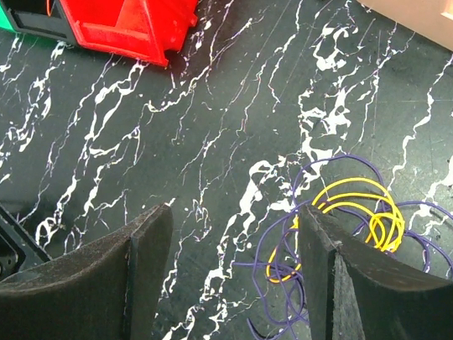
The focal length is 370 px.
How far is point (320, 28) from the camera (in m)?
0.321
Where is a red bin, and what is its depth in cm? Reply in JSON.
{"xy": [128, 2], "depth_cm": 41.0}
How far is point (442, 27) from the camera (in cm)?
25.7
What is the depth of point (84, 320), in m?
0.070
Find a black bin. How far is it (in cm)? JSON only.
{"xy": [22, 6], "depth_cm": 43.1}
